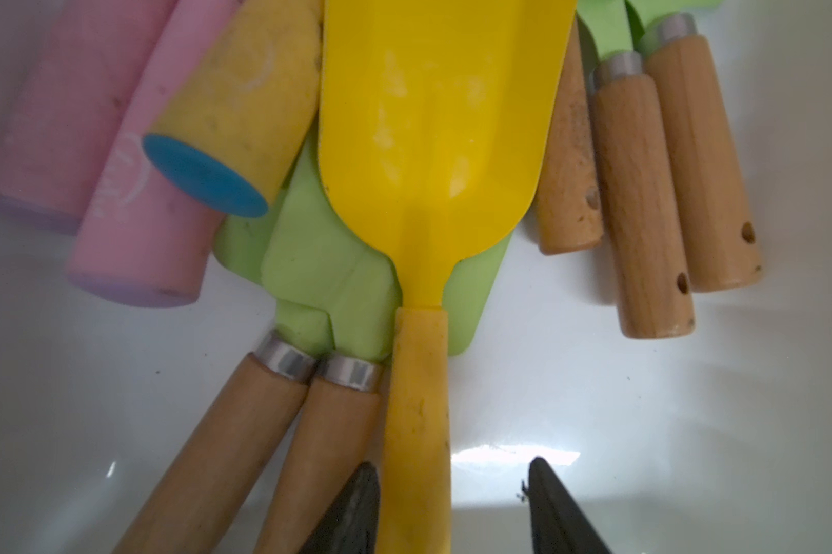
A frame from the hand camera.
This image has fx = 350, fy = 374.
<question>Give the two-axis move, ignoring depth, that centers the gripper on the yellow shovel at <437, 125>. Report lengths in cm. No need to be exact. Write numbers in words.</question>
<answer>Left by zero centimetres / up by eight centimetres</answer>
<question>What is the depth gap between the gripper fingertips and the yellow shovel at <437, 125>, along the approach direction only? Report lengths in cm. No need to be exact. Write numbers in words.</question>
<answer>Four centimetres</answer>
